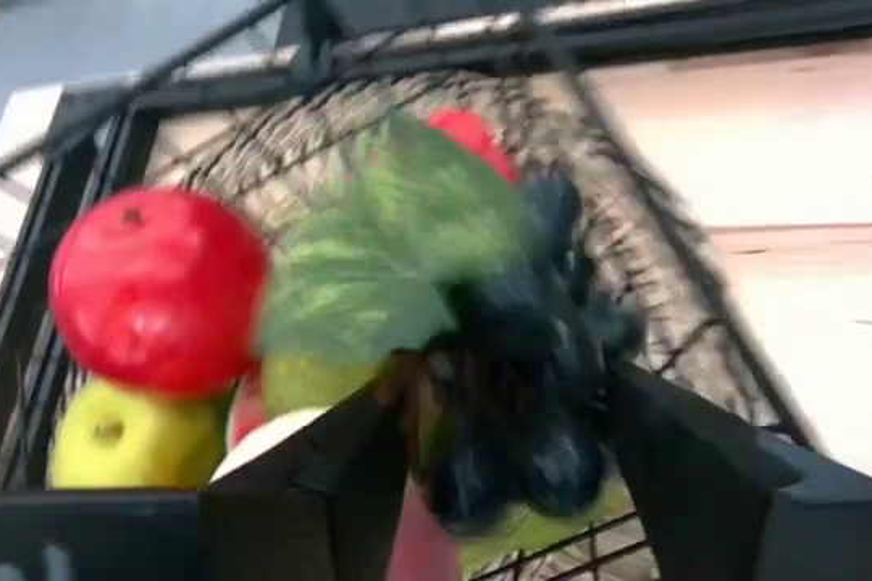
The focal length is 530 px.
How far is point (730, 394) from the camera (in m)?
0.221
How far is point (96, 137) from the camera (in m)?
0.381
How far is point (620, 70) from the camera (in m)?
0.288
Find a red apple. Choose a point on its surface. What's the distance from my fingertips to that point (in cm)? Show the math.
Where the fingertips would meet: at (508, 387), depth ≈ 11.0 cm
Red apple: at (159, 268), depth ≈ 18.0 cm
Forward = object depth − fingertip depth = 18.0 − 11.0 = 7.0 cm
Right of the fingertips ≈ -11.4 cm
Down from the fingertips ≈ -2.8 cm
Straight-line distance = √(forward² + right² + down²) = √(7.0² + (-11.4)² + (-2.8)²) = 13.7 cm
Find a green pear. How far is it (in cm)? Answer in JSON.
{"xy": [138, 441], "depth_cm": 21.8}
